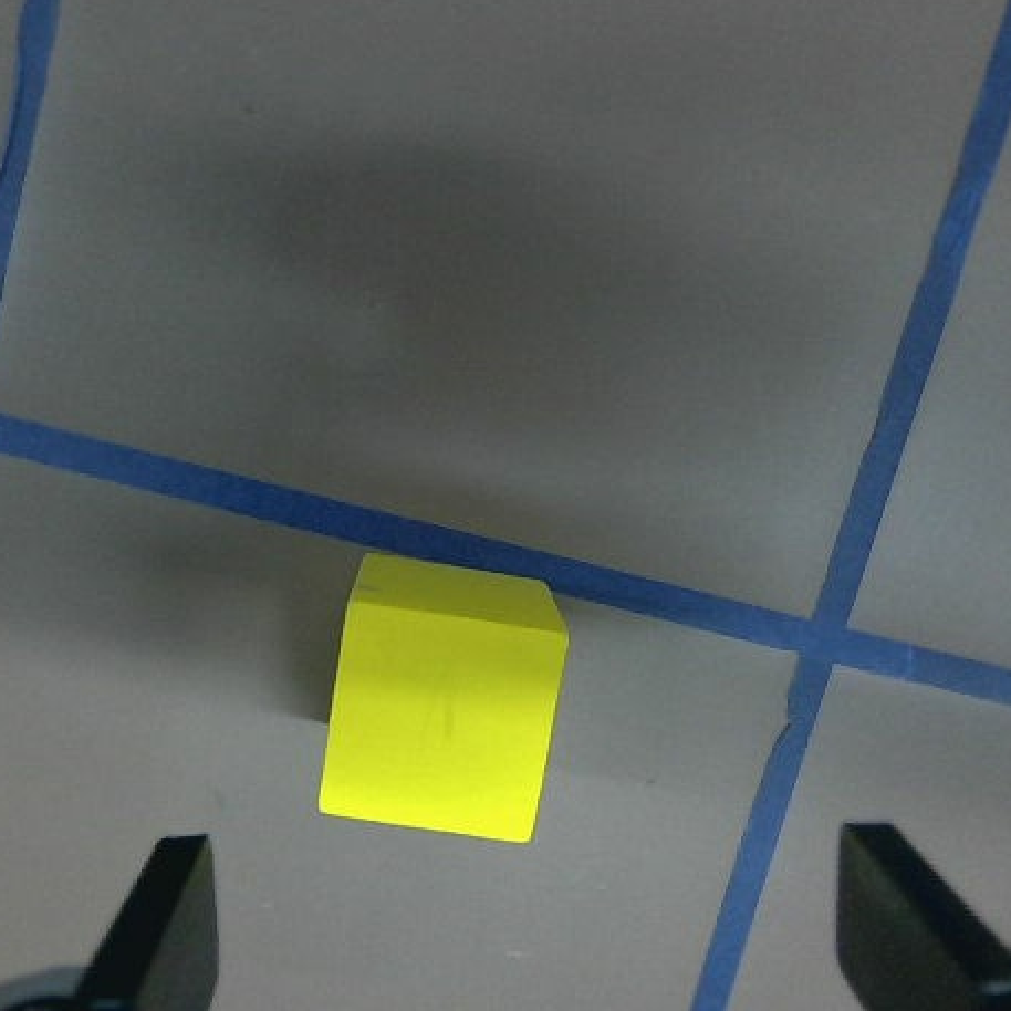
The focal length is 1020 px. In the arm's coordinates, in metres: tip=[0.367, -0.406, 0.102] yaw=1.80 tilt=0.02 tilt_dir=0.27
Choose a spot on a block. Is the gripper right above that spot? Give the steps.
Block: pixel (445, 697)
Spot straight below the gripper: (499, 733)
Offset right in the image ≈ -0.012 m
Offset up in the image ≈ 0.008 m
Image right, in the arm's axes = (cos(yaw), sin(yaw)) = (cos(1.80), sin(1.80)) = (-0.227, 0.974)
Image up, in the arm's axes = (-sin(yaw), cos(yaw)) = (-0.974, -0.227)
Move = offset right × image right + offset up × image up = -0.012 × (-0.227, 0.974) + 0.008 × (-0.974, -0.227) = (-0.005, -0.014) m
Target = tip + move = (0.367, -0.406) + (-0.005, -0.014) = (0.362, -0.420) m
Distance to move = √((-0.005)² + (-0.014)²) = 0.015 m
Lined up (within 0.02 m)? 0.015 < 0.02, so yes
